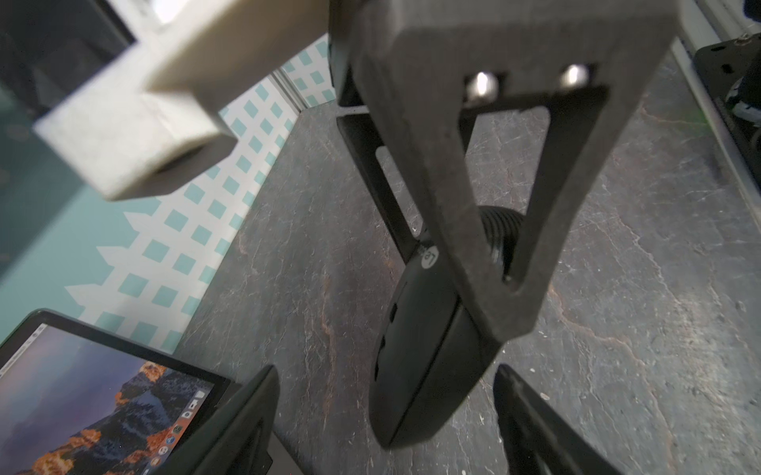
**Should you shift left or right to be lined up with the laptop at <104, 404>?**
left

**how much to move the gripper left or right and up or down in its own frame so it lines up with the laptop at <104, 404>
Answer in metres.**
0.299 left and 0.196 down

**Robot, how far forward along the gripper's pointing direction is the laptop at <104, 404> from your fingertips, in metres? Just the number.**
0.113

